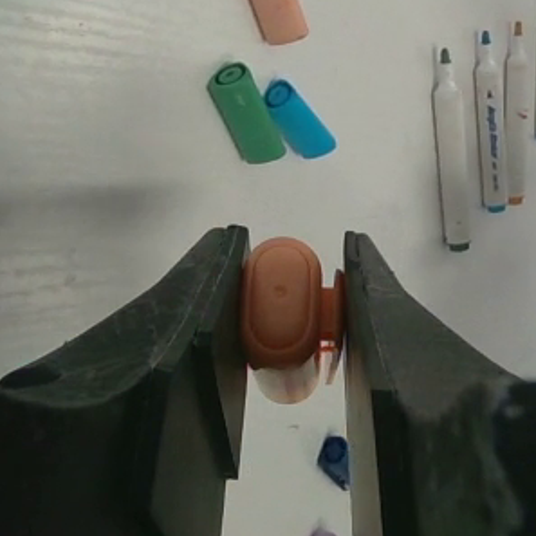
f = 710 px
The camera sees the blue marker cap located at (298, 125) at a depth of 22.0 cm.
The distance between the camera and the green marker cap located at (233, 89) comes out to 19.3 cm.
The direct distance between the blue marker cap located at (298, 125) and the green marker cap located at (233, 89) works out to 3.3 cm.
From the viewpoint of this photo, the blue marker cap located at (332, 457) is 28.8 cm away.
